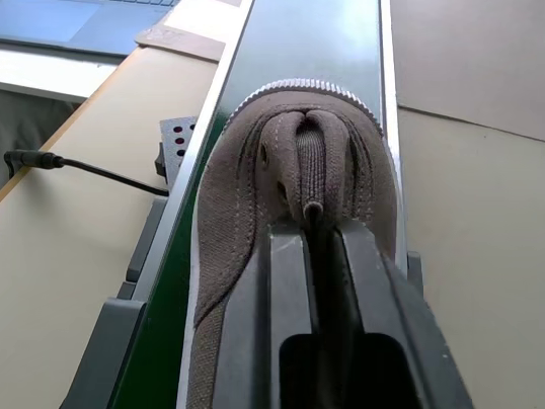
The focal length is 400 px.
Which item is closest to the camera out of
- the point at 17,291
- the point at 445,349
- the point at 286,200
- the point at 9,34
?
the point at 445,349

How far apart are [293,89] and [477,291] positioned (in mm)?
159

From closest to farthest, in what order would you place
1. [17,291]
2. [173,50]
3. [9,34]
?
[17,291] < [173,50] < [9,34]

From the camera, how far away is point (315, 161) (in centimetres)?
10.0

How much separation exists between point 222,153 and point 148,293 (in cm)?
6.3

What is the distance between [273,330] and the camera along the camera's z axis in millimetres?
62

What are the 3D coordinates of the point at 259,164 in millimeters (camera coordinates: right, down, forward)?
(-4, -11, 111)

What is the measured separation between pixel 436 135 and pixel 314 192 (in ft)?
0.724

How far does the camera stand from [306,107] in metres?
0.115

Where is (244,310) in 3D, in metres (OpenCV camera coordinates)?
(-0.005, 0.018, 0.068)

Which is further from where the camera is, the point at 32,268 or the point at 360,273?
the point at 32,268

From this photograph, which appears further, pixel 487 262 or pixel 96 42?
pixel 96 42

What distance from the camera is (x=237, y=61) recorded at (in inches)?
8.86

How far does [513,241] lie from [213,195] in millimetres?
197

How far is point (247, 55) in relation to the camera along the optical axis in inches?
8.93

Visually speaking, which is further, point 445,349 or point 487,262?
point 487,262

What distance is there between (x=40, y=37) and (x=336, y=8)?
31.1cm

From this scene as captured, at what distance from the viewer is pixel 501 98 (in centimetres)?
30.7

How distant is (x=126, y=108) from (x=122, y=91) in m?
0.019

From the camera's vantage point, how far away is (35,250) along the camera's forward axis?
0.223 metres

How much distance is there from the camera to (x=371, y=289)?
2.71 inches

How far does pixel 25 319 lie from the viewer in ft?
0.655

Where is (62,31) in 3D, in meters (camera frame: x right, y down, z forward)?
(-0.210, -0.173, 0.398)
